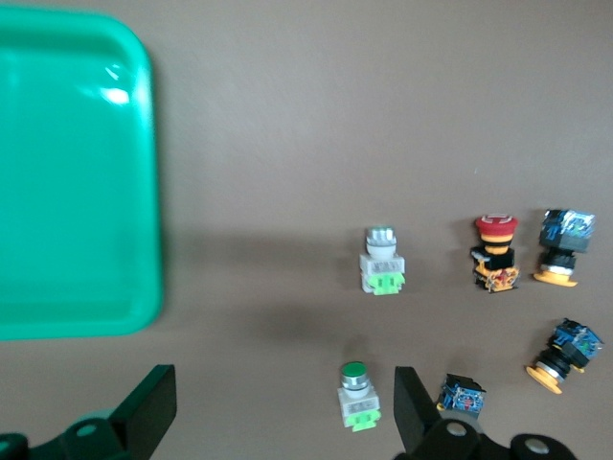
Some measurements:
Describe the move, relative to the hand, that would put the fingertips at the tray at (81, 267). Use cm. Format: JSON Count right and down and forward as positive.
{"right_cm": -20.1, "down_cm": -1.6, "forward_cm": 17.8}
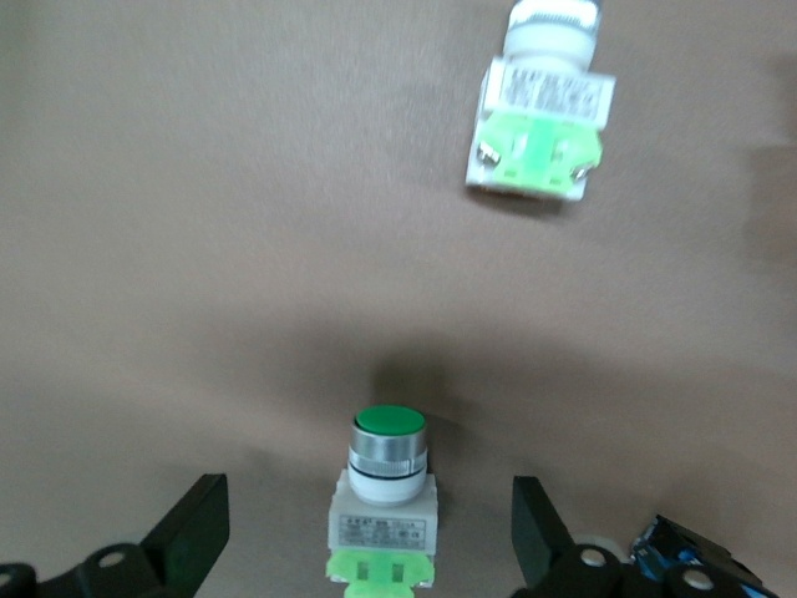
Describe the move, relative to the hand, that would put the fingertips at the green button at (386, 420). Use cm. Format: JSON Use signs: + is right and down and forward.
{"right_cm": 0.5, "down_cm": -2.1, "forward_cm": 0.6}
